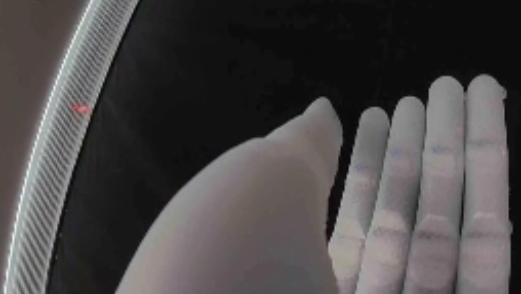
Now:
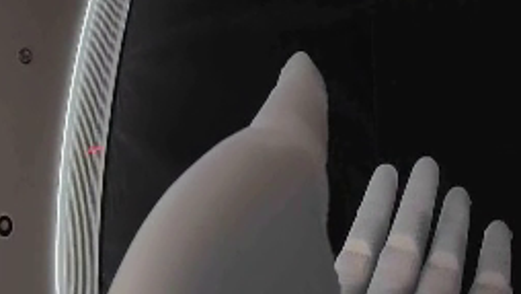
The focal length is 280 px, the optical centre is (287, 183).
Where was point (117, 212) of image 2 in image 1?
[90, 179]
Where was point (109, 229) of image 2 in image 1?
[78, 191]
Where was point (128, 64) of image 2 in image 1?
[133, 37]
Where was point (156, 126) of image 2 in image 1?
[150, 118]
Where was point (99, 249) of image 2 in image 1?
[63, 208]
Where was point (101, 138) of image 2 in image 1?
[90, 100]
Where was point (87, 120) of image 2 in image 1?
[80, 77]
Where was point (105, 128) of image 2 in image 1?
[96, 91]
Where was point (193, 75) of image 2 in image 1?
[198, 87]
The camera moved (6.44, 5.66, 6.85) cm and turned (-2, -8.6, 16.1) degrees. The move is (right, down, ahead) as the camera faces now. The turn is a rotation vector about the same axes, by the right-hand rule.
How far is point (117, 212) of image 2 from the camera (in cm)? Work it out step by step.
Same point in image 1: (90, 179)
Lens distortion: too large to triangulate
Depth by eye ≈ 92.4 cm
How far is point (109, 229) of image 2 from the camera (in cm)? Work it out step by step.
Same point in image 1: (78, 191)
Lens distortion: too large to triangulate
Depth by eye ≈ 95.6 cm
